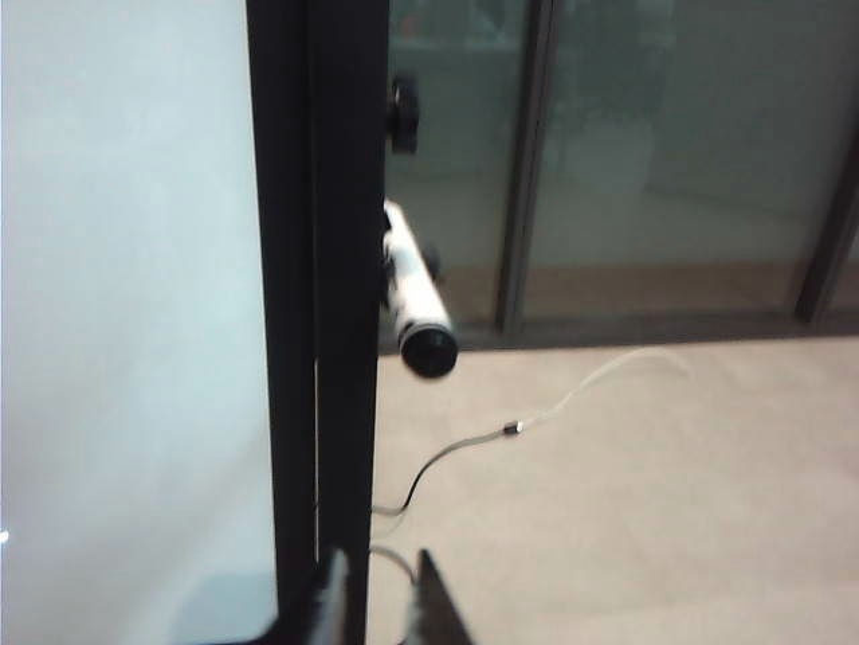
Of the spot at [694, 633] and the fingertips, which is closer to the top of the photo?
the fingertips

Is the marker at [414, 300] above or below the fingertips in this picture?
above

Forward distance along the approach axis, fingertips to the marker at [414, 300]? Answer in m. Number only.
0.086

